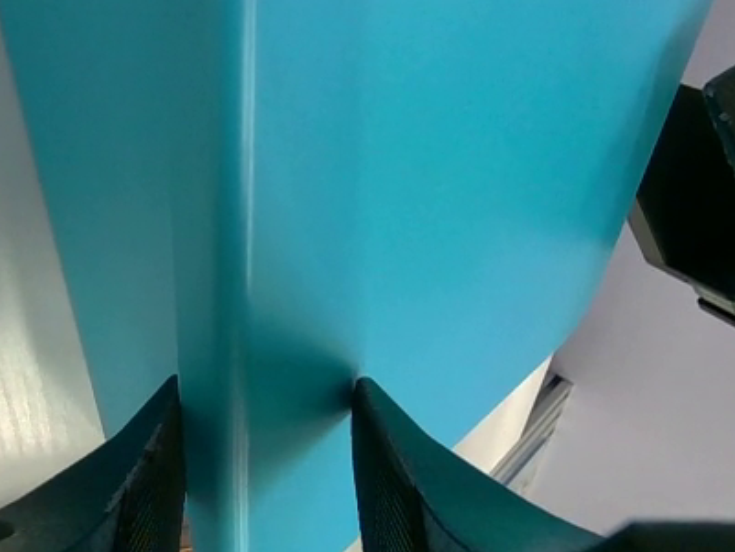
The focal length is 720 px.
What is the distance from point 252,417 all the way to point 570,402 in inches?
28.24

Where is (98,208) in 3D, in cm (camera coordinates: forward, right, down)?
(12.9, -5.0, -1.3)

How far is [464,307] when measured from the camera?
174 millimetres

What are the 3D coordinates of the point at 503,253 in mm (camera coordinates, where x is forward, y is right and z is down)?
(181, 33, -5)

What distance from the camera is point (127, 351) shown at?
5.85 inches

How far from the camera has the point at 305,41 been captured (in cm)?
9.4

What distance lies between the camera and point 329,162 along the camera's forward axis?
108 millimetres

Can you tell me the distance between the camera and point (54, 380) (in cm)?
17.4

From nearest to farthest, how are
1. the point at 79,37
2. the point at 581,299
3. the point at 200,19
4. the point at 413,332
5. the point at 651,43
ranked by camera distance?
1. the point at 200,19
2. the point at 79,37
3. the point at 413,332
4. the point at 651,43
5. the point at 581,299

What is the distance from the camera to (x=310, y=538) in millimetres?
157

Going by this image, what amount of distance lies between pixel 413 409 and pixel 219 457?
0.210 ft

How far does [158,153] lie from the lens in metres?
0.10

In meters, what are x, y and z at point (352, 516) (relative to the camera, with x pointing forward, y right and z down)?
(0.172, -0.004, 0.058)

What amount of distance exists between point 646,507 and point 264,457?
0.76 metres

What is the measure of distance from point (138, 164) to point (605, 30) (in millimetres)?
116

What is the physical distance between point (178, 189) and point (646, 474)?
0.77 m

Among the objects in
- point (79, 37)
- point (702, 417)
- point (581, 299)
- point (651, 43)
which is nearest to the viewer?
point (79, 37)

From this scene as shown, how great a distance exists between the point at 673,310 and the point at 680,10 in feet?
1.67

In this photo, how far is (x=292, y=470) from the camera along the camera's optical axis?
0.454 ft

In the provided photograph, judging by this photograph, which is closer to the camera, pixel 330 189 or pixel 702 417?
pixel 330 189

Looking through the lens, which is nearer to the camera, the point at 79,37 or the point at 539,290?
the point at 79,37

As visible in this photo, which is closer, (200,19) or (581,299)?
(200,19)

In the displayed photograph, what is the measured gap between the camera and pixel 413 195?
132mm
